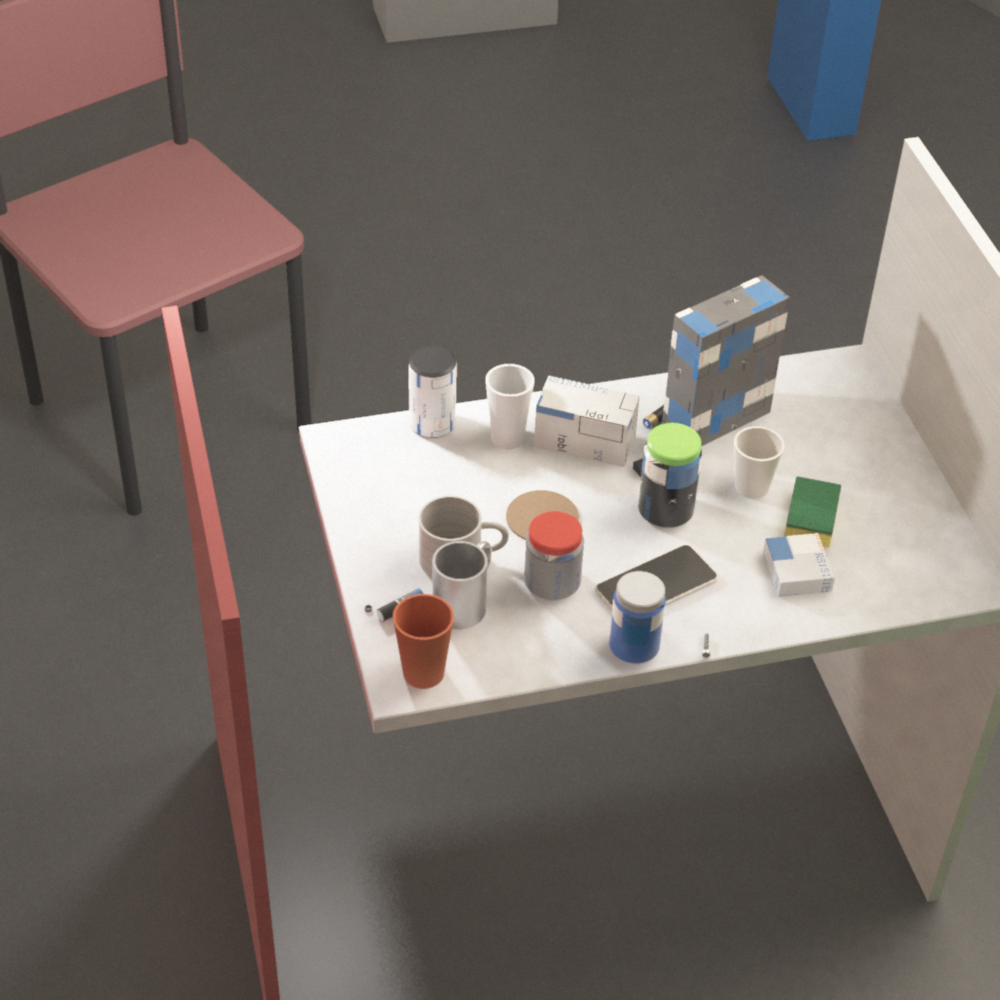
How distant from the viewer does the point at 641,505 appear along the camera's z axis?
8.548ft

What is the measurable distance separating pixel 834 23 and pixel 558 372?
1.093 metres

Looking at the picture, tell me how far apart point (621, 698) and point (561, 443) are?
0.726 meters

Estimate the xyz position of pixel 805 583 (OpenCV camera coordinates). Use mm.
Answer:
(402, 110, 2512)

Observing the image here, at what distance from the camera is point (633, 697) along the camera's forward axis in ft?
10.751

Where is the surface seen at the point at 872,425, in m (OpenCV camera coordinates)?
(0.540, -0.108, 2.767)

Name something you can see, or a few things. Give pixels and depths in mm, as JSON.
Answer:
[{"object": "cup", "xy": [756, 460], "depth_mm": 2588}]

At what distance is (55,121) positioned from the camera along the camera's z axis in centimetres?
446.1

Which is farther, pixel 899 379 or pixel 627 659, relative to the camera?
pixel 899 379

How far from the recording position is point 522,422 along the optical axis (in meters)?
2.679

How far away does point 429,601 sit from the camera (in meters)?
2.370

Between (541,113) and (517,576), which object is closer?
(517,576)

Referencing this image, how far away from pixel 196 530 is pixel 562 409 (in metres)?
0.530

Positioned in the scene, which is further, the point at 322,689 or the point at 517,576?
the point at 322,689

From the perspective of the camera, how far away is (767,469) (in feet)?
8.548

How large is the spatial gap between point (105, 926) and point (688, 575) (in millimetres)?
1093

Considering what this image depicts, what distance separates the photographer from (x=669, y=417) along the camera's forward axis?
8.904ft

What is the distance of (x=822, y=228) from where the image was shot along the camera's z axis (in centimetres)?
424.2
